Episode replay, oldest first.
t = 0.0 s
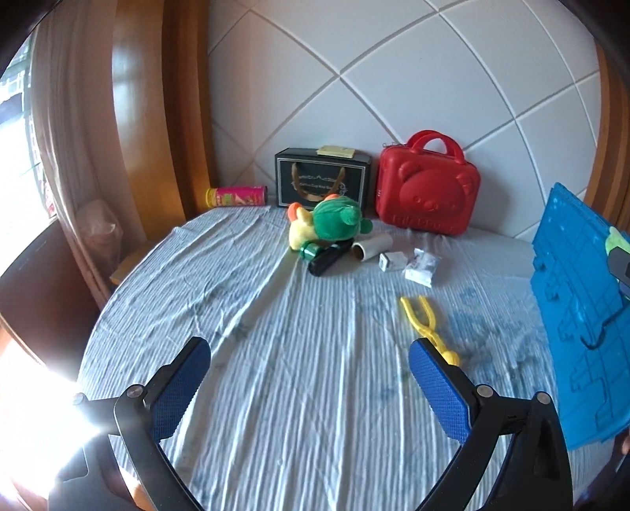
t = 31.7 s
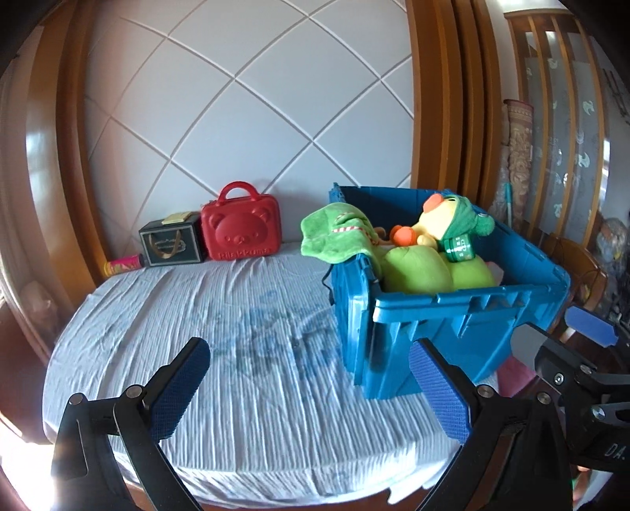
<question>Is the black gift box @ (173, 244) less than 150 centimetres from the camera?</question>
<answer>yes</answer>
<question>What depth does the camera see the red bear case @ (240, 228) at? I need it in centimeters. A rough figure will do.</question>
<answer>Roughly 85 centimetres.</answer>
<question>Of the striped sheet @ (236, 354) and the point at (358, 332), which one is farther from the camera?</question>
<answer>The striped sheet @ (236, 354) is the more distant one.</answer>
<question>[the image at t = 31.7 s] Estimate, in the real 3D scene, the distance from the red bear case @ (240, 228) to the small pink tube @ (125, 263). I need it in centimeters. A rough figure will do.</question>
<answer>Roughly 60 centimetres.</answer>
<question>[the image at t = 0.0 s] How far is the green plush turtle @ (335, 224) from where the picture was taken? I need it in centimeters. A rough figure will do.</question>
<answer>I'd say 50 centimetres.</answer>
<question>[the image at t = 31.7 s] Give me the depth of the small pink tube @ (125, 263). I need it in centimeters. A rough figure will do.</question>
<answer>The camera is 87 centimetres from the small pink tube @ (125, 263).</answer>
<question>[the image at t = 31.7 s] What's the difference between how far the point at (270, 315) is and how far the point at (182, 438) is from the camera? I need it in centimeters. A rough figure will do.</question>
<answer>Around 33 centimetres deeper.</answer>
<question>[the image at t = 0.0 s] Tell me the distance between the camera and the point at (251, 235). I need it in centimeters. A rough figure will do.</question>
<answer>Approximately 65 centimetres.</answer>
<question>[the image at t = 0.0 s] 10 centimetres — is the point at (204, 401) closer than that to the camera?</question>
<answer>no</answer>
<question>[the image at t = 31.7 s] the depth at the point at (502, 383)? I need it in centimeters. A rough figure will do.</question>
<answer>The point at (502, 383) sits about 41 centimetres away.</answer>
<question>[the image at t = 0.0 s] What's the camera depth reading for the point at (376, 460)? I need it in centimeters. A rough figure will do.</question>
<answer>That's 24 centimetres.</answer>
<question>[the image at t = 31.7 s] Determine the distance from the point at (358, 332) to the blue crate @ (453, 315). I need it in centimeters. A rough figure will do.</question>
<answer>Just about 12 centimetres.</answer>
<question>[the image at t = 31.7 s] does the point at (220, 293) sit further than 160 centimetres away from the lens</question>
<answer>no</answer>
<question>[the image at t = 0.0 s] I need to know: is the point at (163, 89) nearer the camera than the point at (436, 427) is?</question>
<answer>no</answer>
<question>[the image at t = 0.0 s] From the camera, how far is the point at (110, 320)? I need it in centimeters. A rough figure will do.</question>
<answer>It's about 40 centimetres away.</answer>
